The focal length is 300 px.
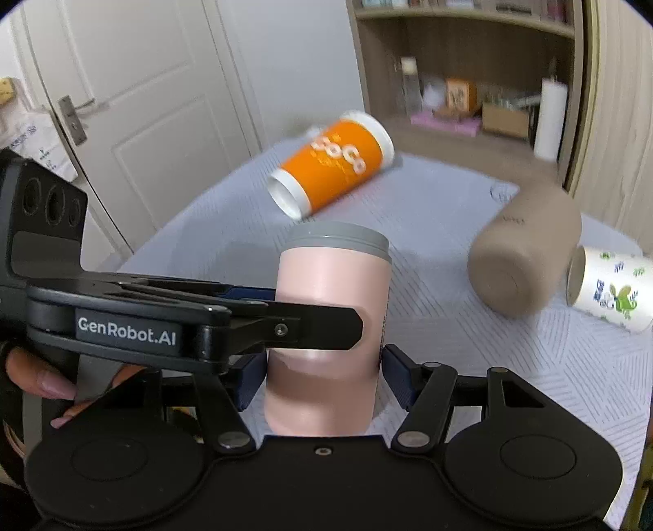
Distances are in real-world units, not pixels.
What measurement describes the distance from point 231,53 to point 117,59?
1.847 ft

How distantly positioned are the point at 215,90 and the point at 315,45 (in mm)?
516

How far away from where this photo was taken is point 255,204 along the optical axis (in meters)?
0.38

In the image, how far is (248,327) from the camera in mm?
97

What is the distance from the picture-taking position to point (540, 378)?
0.17 metres

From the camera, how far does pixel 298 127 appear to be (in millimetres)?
1309

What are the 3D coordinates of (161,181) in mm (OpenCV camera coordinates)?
(-689, -433, 1125)

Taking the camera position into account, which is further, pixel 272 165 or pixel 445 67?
pixel 445 67

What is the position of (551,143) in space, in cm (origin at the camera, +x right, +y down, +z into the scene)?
(50.1, -30.4, 47.1)

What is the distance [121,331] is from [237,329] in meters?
0.04

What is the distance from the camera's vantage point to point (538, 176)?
1.557 feet

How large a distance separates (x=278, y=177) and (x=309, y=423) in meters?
0.25

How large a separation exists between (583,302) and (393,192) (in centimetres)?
24.3

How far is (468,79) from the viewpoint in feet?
2.13

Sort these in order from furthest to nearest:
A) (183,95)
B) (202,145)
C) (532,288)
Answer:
(202,145) → (183,95) → (532,288)

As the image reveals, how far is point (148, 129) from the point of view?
973 mm

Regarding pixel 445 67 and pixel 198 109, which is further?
pixel 198 109

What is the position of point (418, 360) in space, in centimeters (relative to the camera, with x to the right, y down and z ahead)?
(6.9, 5.5, 20.6)

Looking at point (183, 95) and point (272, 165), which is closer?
point (272, 165)

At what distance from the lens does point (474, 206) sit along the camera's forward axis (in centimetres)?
30.4

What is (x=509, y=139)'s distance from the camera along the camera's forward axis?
567 mm

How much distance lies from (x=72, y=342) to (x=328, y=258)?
9.9 cm

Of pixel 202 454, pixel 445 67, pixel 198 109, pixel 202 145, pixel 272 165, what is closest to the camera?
pixel 202 454
